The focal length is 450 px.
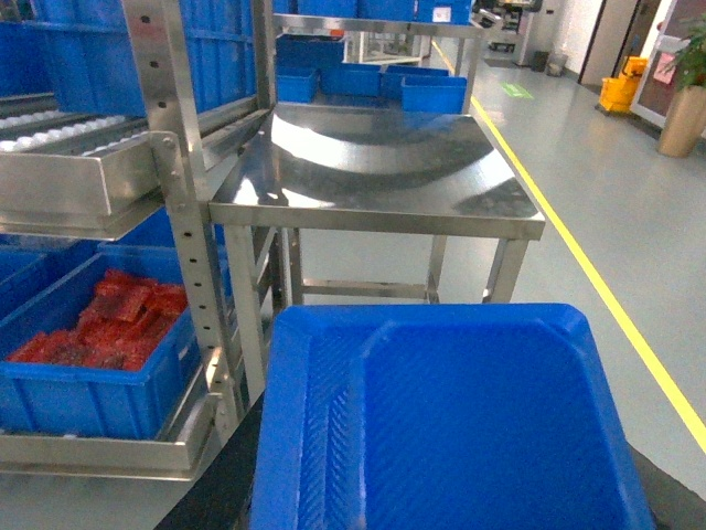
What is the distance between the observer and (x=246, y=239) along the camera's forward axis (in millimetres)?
754

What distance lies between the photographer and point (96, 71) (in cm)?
90.7

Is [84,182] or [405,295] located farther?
[405,295]

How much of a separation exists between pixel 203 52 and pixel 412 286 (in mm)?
945

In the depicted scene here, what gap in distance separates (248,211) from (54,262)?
31.44 inches

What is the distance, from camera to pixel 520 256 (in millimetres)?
760

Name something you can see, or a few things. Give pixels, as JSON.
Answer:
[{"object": "plain blue bin", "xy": [452, 421]}]

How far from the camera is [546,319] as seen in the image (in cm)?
6.7

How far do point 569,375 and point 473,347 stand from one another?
0.014 m

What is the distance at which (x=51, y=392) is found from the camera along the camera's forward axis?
776 mm

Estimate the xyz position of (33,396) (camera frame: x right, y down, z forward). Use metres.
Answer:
(-0.581, 0.216, 0.782)

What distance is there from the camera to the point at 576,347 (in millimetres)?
65

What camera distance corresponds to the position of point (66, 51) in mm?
889

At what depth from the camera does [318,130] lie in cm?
105.8

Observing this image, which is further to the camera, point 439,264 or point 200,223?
point 439,264

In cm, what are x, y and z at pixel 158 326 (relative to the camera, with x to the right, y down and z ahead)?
(-48.4, 12.2, 104.9)

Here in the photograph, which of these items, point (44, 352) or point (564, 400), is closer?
point (564, 400)

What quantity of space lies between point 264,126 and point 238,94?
0.573 ft
